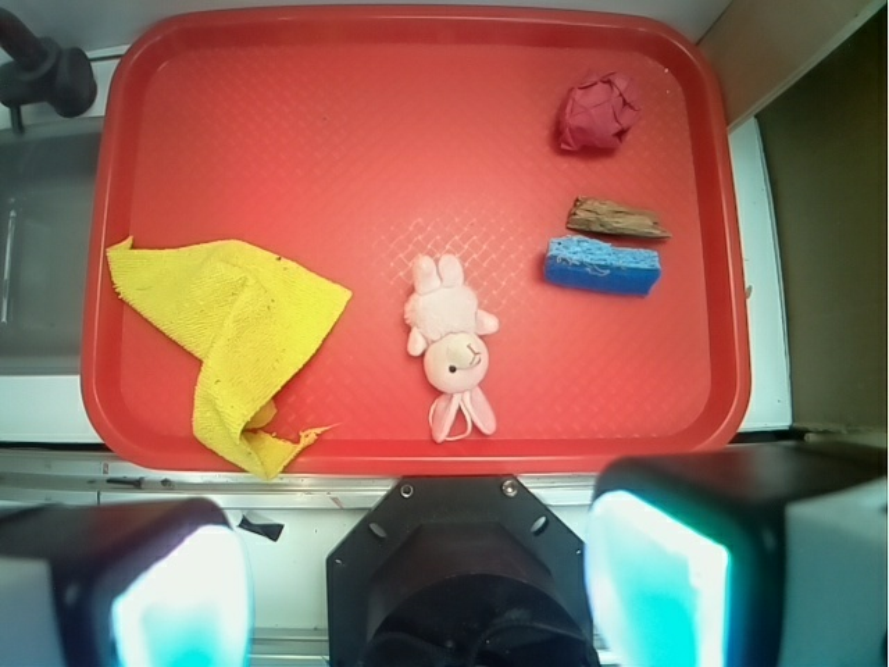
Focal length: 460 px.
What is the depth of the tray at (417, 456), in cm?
29.0
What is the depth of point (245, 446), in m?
0.255
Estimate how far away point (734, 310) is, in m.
0.281
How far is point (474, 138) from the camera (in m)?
0.298
